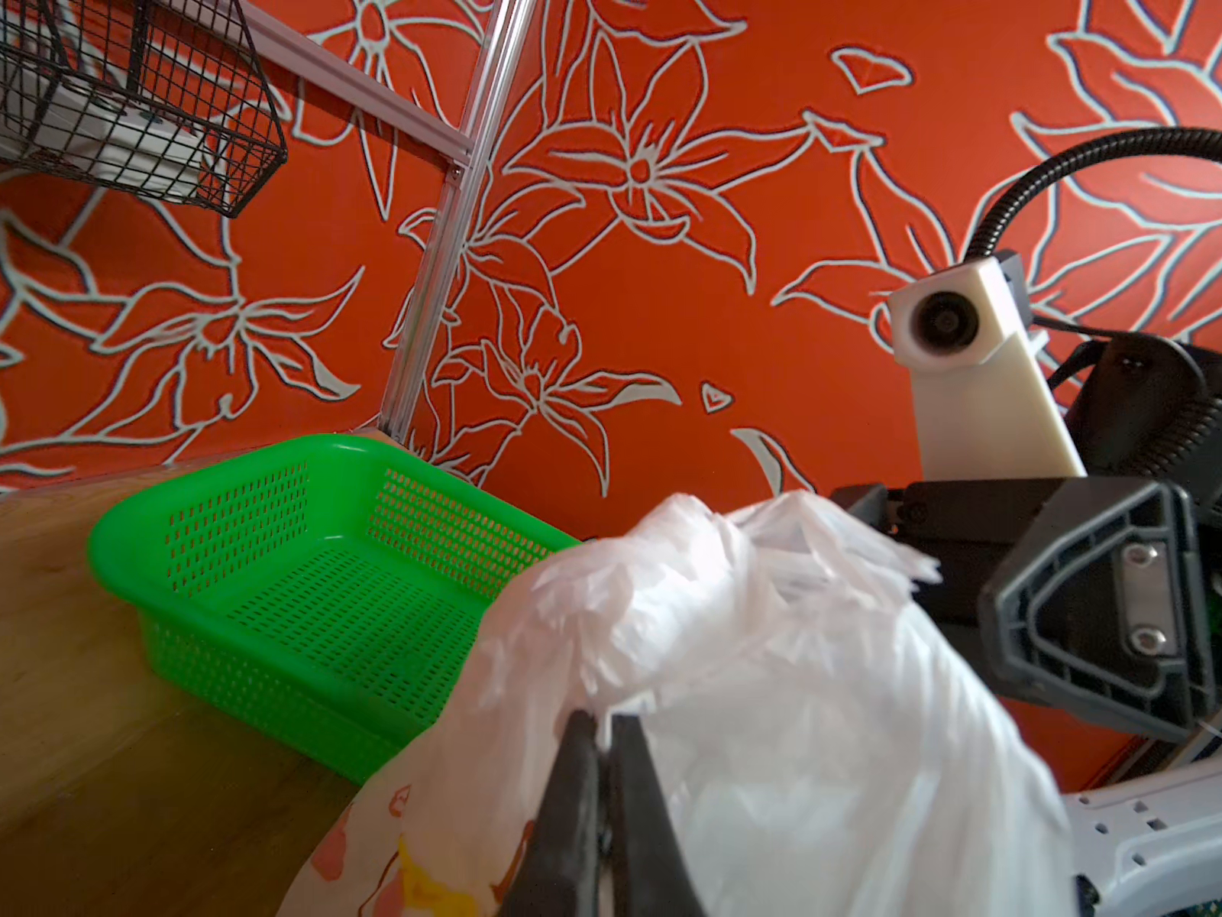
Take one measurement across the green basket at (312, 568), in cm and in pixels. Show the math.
Physical size ≈ 24.8 cm
Opposite edges: (237, 716), (385, 443)
Apparent size = sqrt((385 - 237)^2 + (716 - 443)^2) = 311 px
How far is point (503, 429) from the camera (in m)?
0.769
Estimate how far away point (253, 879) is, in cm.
27.1
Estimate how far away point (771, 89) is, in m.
0.576
